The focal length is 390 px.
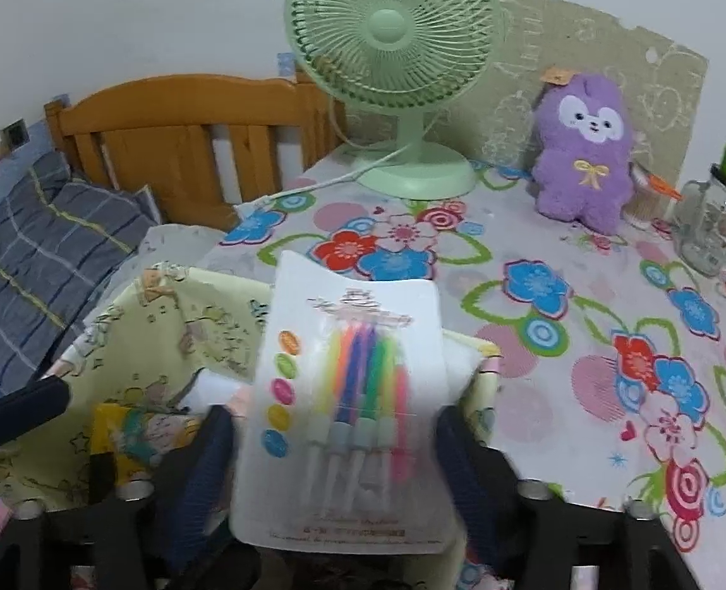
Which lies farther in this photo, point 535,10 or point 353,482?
point 535,10

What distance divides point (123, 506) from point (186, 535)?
0.01 m

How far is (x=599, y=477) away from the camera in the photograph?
0.20 m

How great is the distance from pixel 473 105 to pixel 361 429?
0.56 m

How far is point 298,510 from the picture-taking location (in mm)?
98

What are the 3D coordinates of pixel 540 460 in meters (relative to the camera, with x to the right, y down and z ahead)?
(0.118, 0.105, 0.219)

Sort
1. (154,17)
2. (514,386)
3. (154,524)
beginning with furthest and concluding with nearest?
(154,17) → (514,386) → (154,524)

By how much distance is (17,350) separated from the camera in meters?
0.54

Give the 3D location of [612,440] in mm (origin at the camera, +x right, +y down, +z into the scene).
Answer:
(183, 101, 225)

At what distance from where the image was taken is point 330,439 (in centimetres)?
11.2

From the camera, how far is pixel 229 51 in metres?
0.59

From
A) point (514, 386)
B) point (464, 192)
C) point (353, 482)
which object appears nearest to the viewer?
point (353, 482)

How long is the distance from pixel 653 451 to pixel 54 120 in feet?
4.72

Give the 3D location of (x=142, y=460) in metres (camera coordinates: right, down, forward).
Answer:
(-0.089, 0.067, 0.130)

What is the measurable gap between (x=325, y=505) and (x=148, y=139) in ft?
3.01

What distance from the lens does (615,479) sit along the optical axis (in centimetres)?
20.2

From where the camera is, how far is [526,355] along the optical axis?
11.21 inches

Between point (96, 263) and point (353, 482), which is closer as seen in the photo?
point (353, 482)

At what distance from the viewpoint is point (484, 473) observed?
79 millimetres

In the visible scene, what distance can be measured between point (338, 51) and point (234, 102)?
371 mm

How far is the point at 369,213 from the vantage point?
43.8 centimetres

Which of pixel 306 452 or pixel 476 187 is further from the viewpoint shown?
pixel 476 187

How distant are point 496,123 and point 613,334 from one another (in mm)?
375
